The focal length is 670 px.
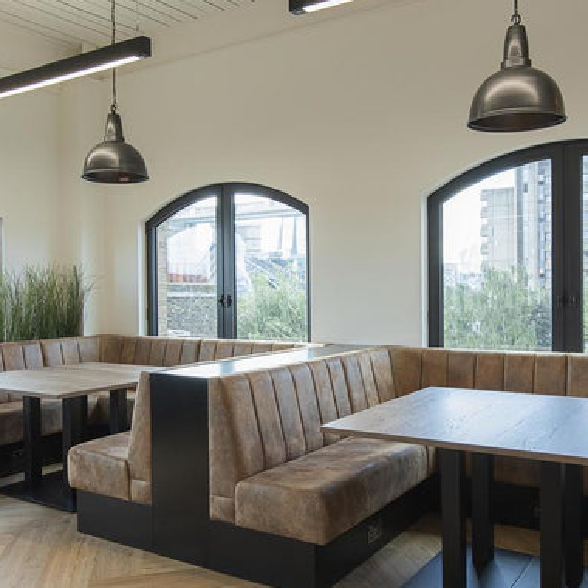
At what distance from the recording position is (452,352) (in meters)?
4.40

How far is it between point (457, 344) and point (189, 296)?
2.59 metres

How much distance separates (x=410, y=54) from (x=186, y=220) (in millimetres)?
2537

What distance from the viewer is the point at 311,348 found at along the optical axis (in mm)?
4568

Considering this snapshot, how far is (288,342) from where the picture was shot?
208 inches

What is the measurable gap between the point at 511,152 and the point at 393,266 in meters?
1.14

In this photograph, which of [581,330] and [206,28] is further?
[206,28]

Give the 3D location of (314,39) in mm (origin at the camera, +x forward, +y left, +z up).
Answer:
(5327, -165, 2023)

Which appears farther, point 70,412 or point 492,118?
point 70,412

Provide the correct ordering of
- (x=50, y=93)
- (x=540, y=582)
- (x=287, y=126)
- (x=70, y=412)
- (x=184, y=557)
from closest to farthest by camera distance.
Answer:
(x=540, y=582) < (x=184, y=557) < (x=70, y=412) < (x=287, y=126) < (x=50, y=93)

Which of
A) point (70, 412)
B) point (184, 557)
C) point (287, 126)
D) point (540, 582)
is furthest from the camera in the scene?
point (287, 126)

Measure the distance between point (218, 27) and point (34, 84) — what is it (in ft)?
6.10

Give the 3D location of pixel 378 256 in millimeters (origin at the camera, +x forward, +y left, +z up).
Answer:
(5053, -637, 286)

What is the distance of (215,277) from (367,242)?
1.62 meters

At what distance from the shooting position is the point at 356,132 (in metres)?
5.14

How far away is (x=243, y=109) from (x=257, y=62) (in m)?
0.39

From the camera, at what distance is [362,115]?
16.8 ft

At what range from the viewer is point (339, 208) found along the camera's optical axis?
17.1 feet

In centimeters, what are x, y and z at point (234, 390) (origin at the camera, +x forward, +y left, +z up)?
(314, 28, -46)

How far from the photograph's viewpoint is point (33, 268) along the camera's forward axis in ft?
20.7

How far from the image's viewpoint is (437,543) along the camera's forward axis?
3539mm

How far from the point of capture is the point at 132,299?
645 centimetres
